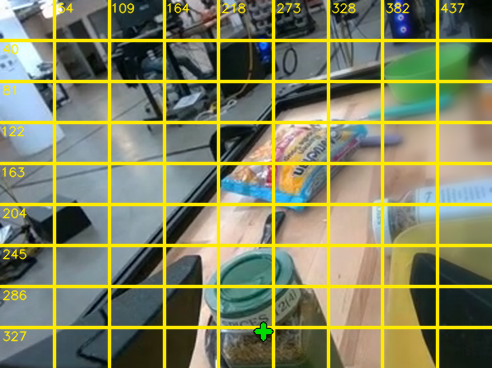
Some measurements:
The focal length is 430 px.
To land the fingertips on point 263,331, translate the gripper 0.012 m left, 0.072 m down and 0.070 m forward.
